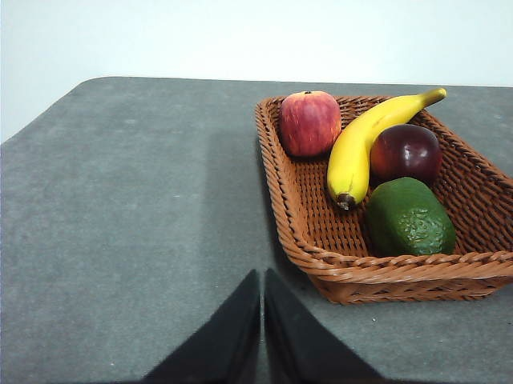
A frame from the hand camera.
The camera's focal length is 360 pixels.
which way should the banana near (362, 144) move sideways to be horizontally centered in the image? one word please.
left
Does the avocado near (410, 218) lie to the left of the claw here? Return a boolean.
False
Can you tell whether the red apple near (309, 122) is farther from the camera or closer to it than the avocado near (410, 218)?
farther
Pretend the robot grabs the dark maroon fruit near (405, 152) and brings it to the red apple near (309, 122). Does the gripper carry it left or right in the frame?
left
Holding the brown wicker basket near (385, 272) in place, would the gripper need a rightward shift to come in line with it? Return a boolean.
True
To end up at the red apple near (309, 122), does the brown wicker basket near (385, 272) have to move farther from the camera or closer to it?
farther
